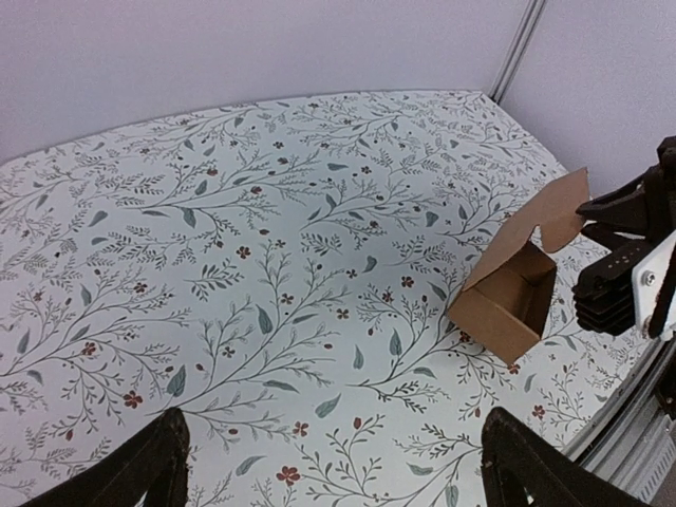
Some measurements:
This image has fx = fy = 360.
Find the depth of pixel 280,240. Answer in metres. 0.435 meters
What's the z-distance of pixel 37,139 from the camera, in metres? 0.452 meters
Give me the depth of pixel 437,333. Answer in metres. 0.391 meters
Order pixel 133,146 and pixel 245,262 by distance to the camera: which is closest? Pixel 245,262
